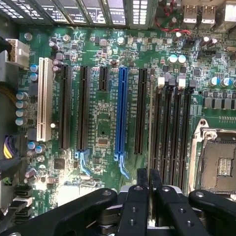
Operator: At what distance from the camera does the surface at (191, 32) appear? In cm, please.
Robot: It's about 20.0 centimeters away.
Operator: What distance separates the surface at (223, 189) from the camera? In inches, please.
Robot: Looks like 8.0 inches.
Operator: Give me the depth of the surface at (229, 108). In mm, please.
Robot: Somewhere near 194 millimeters.
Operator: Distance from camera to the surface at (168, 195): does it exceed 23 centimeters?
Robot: Nope.
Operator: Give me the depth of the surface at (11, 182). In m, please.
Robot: I'd say 0.196 meters.
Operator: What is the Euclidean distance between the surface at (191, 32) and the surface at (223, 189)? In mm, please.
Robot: Around 173 millimeters, point to point.
